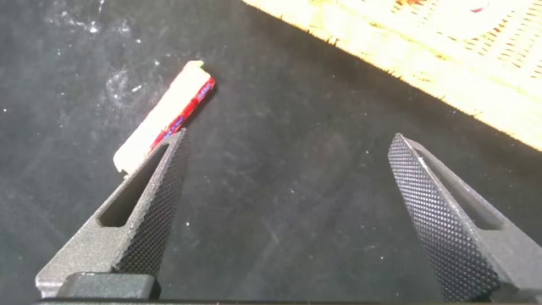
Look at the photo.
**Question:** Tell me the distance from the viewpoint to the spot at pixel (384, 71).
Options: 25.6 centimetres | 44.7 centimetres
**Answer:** 25.6 centimetres

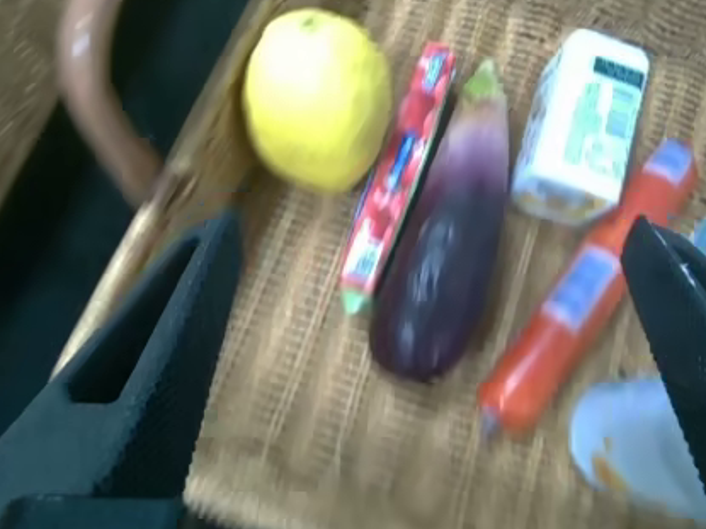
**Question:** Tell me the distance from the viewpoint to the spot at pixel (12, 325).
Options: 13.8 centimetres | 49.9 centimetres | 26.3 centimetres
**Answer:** 26.3 centimetres

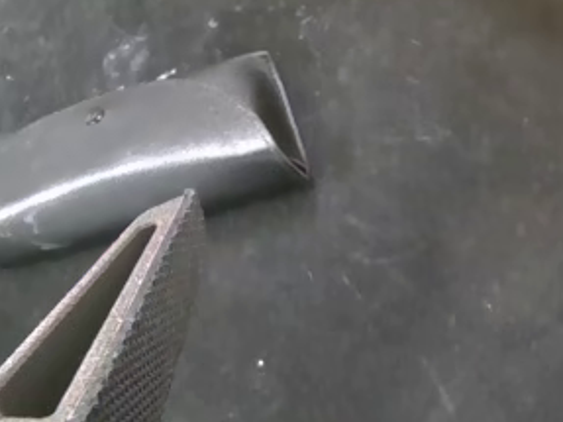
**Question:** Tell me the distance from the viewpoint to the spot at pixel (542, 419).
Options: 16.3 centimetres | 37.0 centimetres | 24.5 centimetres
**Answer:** 24.5 centimetres

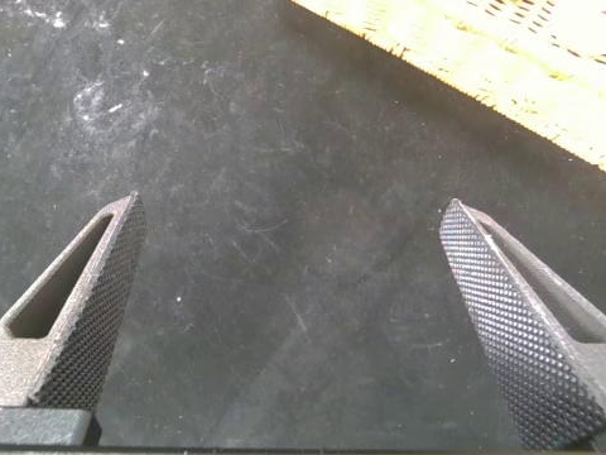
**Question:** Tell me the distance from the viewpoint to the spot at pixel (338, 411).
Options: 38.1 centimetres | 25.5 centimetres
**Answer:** 25.5 centimetres

